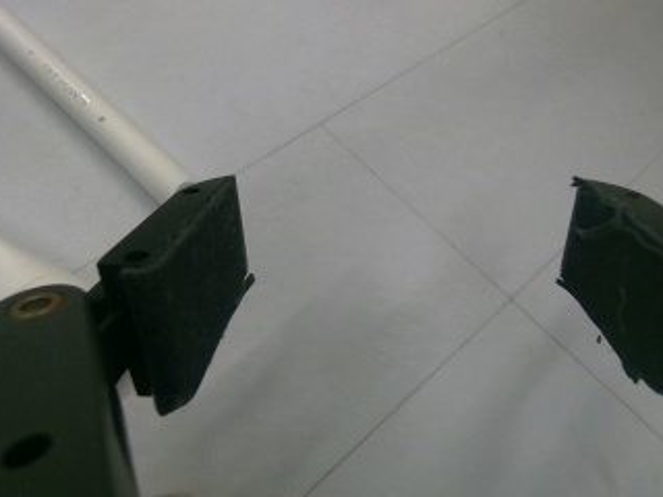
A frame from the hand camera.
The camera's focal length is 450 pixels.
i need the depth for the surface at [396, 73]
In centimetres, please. Estimated at 17.9 cm.
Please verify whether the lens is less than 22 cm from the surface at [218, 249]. Yes.
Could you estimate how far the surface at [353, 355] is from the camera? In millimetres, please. Close to 126 mm.
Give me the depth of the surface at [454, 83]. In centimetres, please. About 17.5 cm from the camera.
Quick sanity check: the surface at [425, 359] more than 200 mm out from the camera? No.
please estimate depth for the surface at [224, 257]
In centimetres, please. I'd estimate 9.3 cm.
